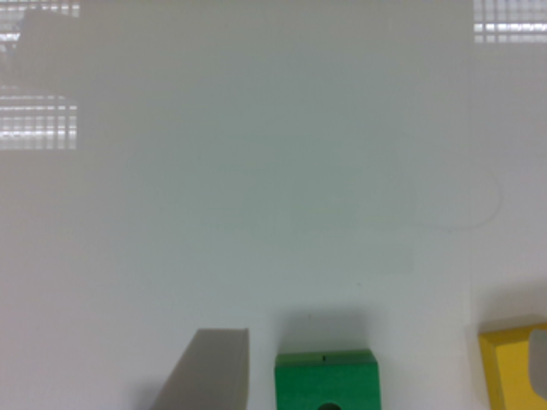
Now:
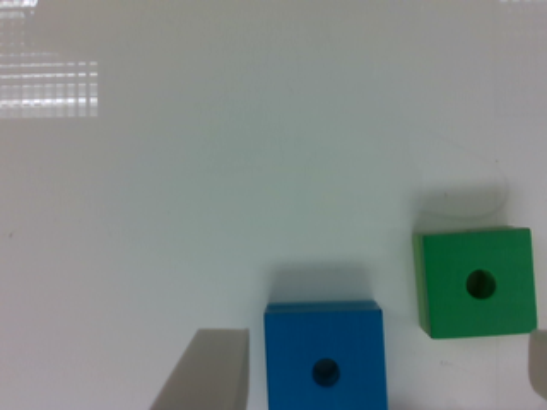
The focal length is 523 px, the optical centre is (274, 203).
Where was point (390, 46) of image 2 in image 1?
[256, 170]
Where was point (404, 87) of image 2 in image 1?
[269, 210]
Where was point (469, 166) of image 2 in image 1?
[331, 288]
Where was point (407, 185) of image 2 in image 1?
[272, 305]
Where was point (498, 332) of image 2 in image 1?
out of view
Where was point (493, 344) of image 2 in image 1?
out of view
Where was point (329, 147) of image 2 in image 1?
[196, 266]
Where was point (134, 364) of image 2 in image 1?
out of view
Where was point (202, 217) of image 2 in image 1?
[70, 334]
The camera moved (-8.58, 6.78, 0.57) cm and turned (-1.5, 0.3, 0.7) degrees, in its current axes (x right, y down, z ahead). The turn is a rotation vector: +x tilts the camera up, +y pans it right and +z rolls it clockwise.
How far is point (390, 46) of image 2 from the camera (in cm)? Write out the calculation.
Same point in image 1: (256, 170)
Lens distortion: small
Corrected for the turn = (256, 170) rotated by (1.5, -0.3, -0.7) degrees = (253, 156)
Shift in x = 253 - 390 = -137 px
Pixels from centre = 253 - 274 = -21 px
Depth = (focal length · move right - pixels from centre · move ahead) / shift = (523 · (-8.58) - (-21) · 0.57) / (-137) = (-4487.34 - (-11.97)) / (-137) = -4475.37 / (-137) = 32.7 cm
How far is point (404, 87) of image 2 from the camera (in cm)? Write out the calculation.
Same point in image 1: (269, 210)
Lens distortion: small
Corrected for the turn = (269, 210) rotated by (1.5, -0.3, -0.7) degrees = (266, 196)
Shift in x = 266 - 404 = -138 px
Pixels from centre = 266 - 274 = -8 px
Depth = (focal length · move right - pixels from centre · move ahead) / shift = (523 · (-8.58) - (-8) · 0.57) / (-138) = (-4487.34 - (-4.56)) / (-138) = -4482.78 / (-138) = 32.5 cm
